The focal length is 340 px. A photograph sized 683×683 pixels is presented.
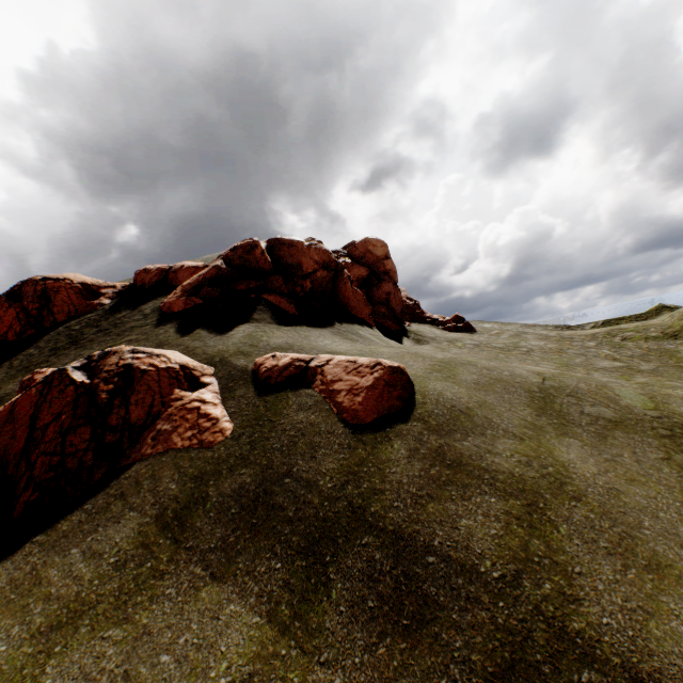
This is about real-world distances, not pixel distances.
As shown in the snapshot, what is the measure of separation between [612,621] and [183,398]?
1019cm

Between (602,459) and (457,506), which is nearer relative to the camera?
(457,506)

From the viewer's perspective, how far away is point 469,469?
740 centimetres

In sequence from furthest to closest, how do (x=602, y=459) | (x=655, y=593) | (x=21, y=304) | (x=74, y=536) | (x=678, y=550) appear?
(x=21, y=304)
(x=602, y=459)
(x=74, y=536)
(x=678, y=550)
(x=655, y=593)

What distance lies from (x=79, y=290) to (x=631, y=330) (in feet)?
173

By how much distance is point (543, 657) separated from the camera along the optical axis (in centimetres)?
456

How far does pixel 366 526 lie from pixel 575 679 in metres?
3.31

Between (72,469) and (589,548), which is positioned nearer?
(589,548)

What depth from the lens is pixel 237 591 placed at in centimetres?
579

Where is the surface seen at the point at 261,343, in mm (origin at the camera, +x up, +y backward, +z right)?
(-61, -12984, -3023)

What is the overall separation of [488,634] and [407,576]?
1.28m

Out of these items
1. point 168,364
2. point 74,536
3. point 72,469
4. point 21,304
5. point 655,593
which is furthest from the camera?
point 21,304

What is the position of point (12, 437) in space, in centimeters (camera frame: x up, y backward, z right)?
(-260, -931, -898)

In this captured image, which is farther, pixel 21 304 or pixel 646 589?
pixel 21 304

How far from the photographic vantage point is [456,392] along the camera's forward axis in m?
10.2

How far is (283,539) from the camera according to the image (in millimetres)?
6383

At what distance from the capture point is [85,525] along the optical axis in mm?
7168

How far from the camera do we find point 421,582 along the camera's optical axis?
5.47 metres

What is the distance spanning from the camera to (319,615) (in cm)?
529

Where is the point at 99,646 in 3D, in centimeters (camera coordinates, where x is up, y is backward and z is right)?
(-463, -519, -367)

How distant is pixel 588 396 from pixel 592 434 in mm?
2710

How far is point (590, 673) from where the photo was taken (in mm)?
4402

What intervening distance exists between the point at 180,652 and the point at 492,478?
6.20 meters
